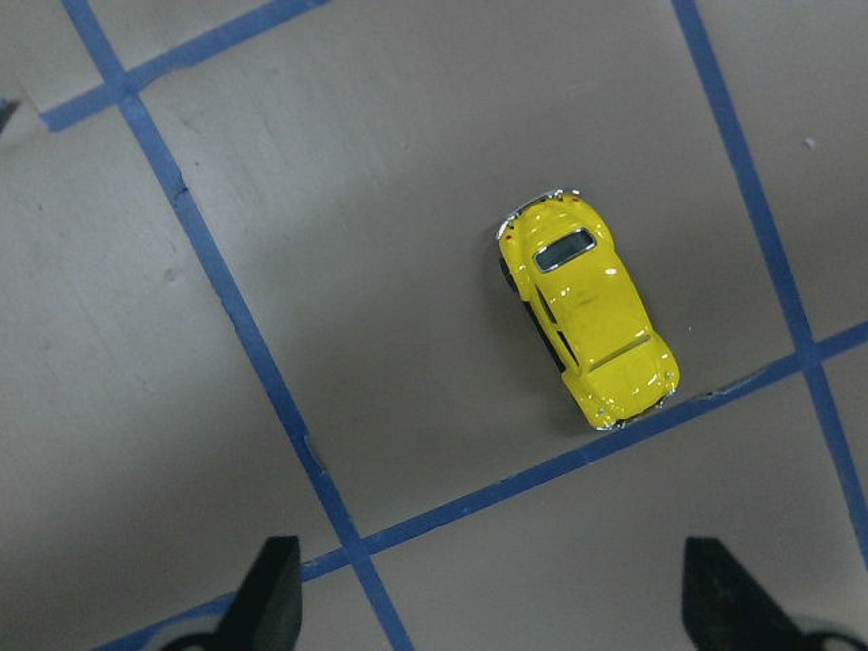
Question for the scene: gripper goes 0.06 meters ahead in its facing direction — is the car still beyond it? Write 1 for yes and 0 for no. 1
Which way must you shift to be aligned with the car: left or right? Answer in a sentence. In the photo, the car is found to the right of the gripper.
